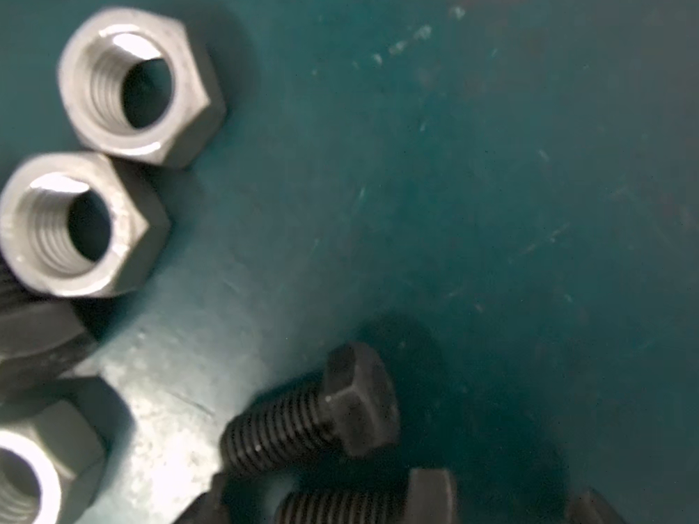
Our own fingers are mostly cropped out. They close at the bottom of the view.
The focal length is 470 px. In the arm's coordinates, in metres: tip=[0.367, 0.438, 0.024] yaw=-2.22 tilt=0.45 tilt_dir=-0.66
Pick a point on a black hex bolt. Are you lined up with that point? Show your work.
Black hex bolt: pixel (339, 414)
Where the gripper would land: (386, 519)
Offset right in the picture ≈ -0.008 m
Offset up in the picture ≈ 0.024 m
Picture right, in the arm's axes = (cos(yaw), sin(yaw)) = (cos(-2.22), sin(-2.22)) = (-0.605, -0.797)
Picture up, in the arm's axes = (-sin(yaw), cos(yaw)) = (0.797, -0.605)
Move = offset right × picture right + offset up × picture up = -0.008 × (-0.605, -0.797) + 0.024 × (0.797, -0.605) = (0.024, -0.008) m
Target = tip + move = (0.367, 0.438) + (0.024, -0.008) = (0.391, 0.430) m
Distance to move = √(0.024² + (-0.008)²) = 0.025 m
Lined up (within 0.02 m)? 0.025 ≥ 0.02, so no
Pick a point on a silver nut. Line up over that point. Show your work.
Silver nut: pixel (14, 483)
Where the gripper would land: (386, 519)
Offset right in the picture ≈ -0.075 m
Offset up in the picture ≈ 0.007 m
Picture right, in the arm's axes = (cos(yaw), sin(yaw)) = (cos(-2.22), sin(-2.22)) = (-0.605, -0.797)
Picture up, in the arm's axes = (-sin(yaw), cos(yaw)) = (0.797, -0.605)
Move = offset right × picture right + offset up × picture up = -0.075 × (-0.605, -0.797) + 0.007 × (0.797, -0.605) = (0.051, 0.056) m
Target = tip + move = (0.367, 0.438) + (0.051, 0.056) = (0.418, 0.494) m
Distance to move = √(0.051² + 0.056²) = 0.076 m
Lined up to begin with (within 0.02 m)? 0.076 ≥ 0.02, so no
